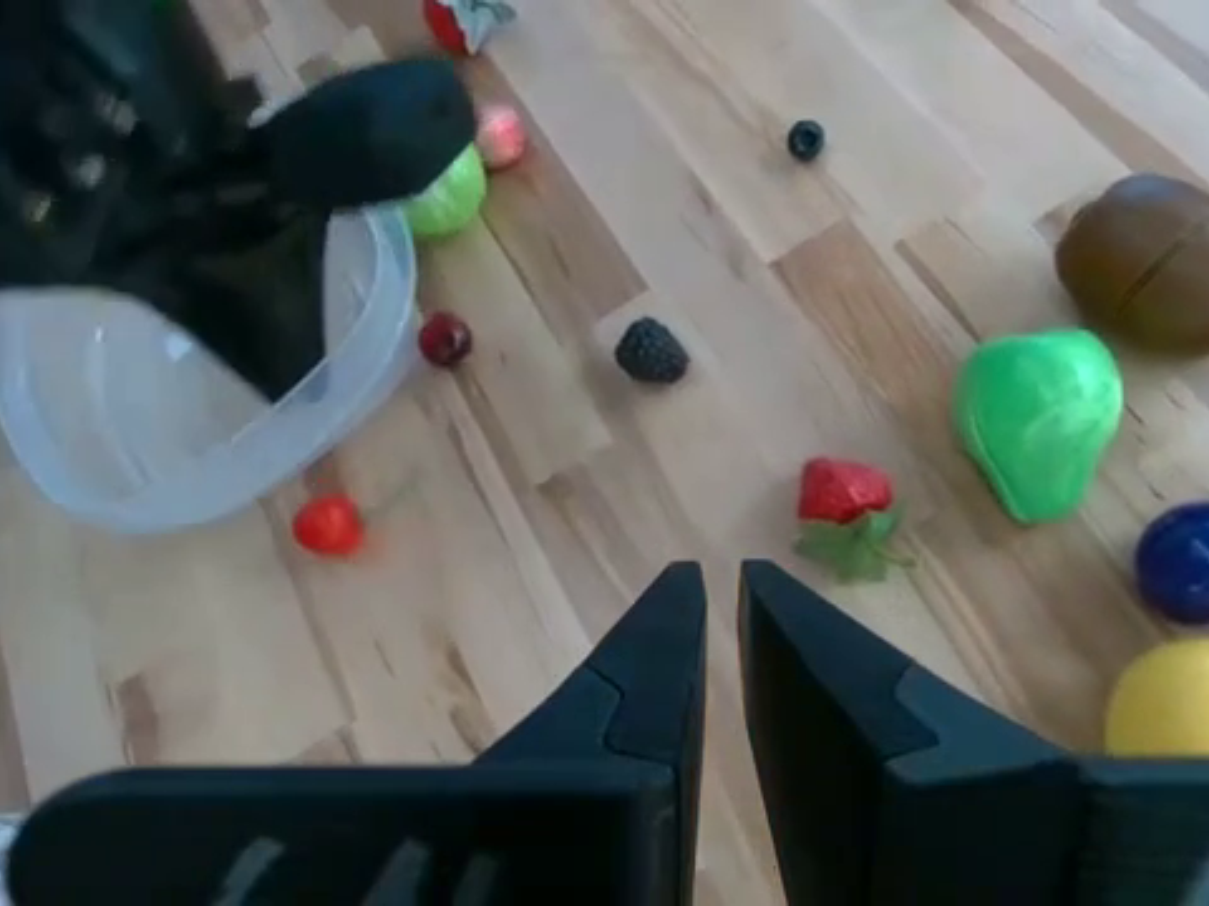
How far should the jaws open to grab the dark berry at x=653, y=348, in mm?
27 mm.
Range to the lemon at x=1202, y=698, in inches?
8.6 in.
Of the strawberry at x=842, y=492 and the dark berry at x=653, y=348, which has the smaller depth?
The strawberry.
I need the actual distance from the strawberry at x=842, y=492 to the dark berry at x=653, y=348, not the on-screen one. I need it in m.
0.090 m.
